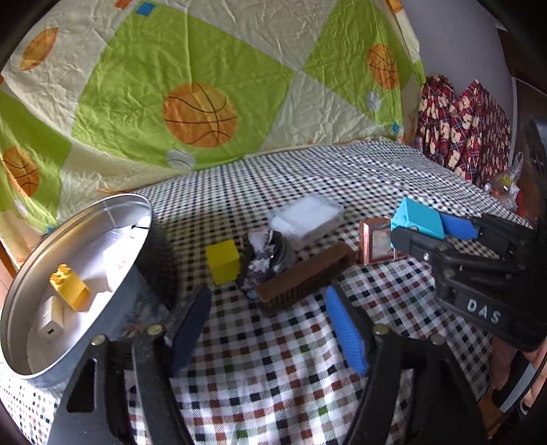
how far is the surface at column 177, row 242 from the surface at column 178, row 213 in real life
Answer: Approx. 8.0 centimetres.
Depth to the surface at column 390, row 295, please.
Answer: Approx. 15.4 centimetres.
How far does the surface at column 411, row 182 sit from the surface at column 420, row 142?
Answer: Approx. 47.1 centimetres.
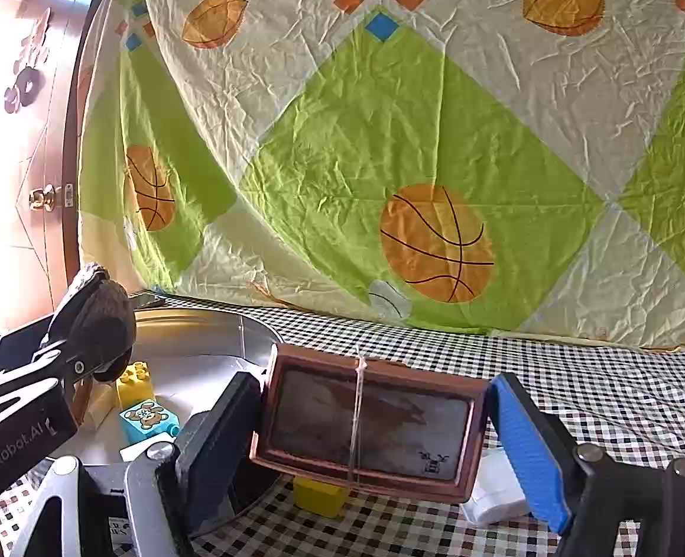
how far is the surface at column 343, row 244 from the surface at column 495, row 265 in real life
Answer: Approx. 21.2 centimetres.
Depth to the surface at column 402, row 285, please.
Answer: Approx. 50.3 centimetres.
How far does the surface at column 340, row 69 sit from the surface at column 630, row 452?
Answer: Approx. 56.2 centimetres.
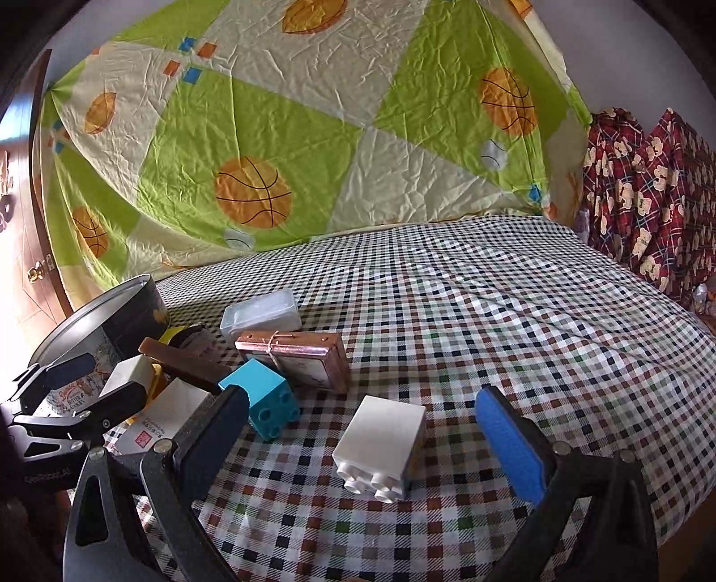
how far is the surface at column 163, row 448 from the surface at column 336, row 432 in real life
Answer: Approx. 10.4 centimetres.
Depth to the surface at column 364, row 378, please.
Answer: Approx. 18.7 centimetres.
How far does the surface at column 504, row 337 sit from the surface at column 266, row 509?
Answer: Approx. 20.3 centimetres.
